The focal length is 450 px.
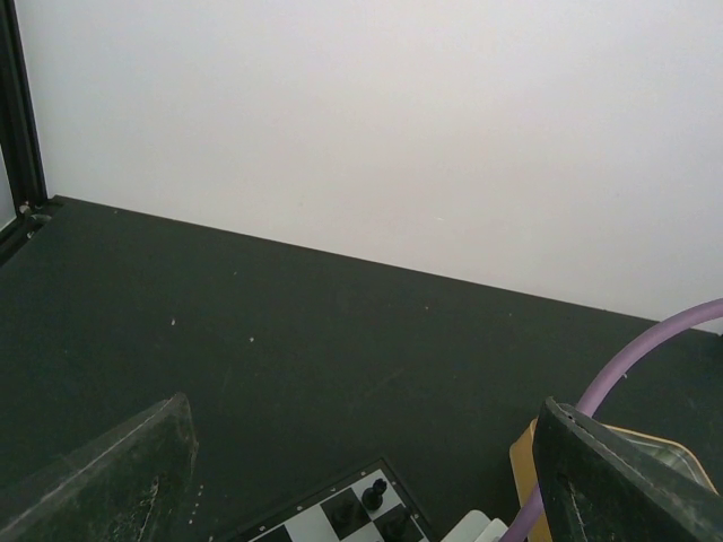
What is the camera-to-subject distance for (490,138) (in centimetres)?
58.9

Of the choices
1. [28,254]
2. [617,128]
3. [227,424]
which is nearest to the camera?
[227,424]

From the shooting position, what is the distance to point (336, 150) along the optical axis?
1.947 ft

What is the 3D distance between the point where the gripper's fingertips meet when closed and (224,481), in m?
0.318

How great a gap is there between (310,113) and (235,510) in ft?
1.470

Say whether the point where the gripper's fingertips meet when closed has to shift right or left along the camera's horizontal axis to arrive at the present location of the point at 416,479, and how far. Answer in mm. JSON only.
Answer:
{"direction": "right", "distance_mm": 49}

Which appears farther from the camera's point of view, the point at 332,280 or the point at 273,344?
the point at 332,280

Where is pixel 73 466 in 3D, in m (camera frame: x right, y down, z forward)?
(-0.042, 0.028, 0.064)

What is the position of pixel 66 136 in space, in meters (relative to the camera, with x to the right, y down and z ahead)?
(-0.386, -0.180, 0.569)

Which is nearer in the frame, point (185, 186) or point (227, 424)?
point (227, 424)

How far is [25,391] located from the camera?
0.372 metres

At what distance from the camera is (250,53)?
517mm

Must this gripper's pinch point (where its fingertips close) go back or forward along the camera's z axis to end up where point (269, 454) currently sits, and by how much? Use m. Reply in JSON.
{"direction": "forward", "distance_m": 0.293}

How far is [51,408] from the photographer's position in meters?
0.366

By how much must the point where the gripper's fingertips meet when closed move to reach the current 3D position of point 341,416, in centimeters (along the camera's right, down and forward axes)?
(-2.2, 10.9, 34.5)

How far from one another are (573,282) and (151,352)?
25.54 inches

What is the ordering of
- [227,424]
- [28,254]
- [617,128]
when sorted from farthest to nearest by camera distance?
[617,128] > [28,254] > [227,424]

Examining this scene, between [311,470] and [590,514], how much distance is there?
13.72 inches

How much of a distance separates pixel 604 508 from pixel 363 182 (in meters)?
0.579

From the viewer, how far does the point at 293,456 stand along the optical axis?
39.3 cm

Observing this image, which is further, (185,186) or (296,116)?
(185,186)

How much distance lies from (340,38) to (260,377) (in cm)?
39.1

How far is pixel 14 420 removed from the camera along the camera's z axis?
0.351m

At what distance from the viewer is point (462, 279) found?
2.413ft

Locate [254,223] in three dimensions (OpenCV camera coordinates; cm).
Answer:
(-16.0, -7.6, 65.7)

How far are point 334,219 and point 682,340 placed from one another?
2.050 feet

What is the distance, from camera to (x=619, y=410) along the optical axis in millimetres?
561
